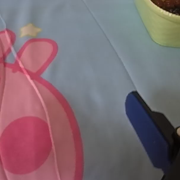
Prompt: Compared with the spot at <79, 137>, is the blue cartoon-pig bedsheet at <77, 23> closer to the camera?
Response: No.

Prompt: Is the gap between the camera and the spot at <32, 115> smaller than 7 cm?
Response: No.

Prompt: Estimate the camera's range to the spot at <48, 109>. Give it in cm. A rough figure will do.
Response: 15

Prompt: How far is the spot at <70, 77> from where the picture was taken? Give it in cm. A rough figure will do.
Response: 18

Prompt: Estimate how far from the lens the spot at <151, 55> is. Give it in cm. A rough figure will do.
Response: 20

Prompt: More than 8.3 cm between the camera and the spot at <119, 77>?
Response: Yes.

